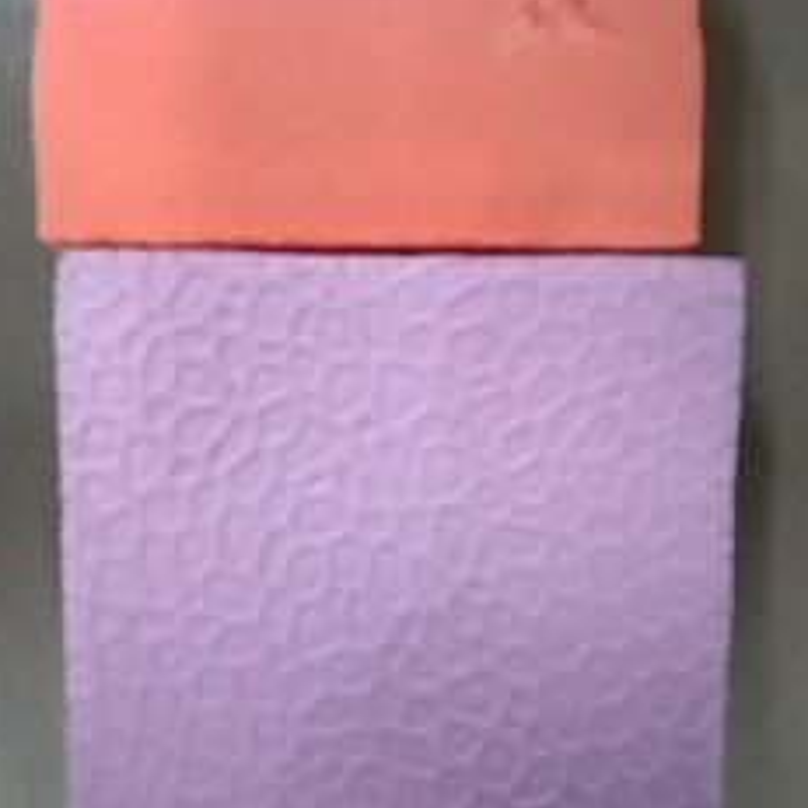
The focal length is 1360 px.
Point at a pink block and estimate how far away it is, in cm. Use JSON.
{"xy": [397, 512], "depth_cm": 11.8}
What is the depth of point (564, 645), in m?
0.120
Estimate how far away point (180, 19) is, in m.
0.116
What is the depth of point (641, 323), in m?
0.116
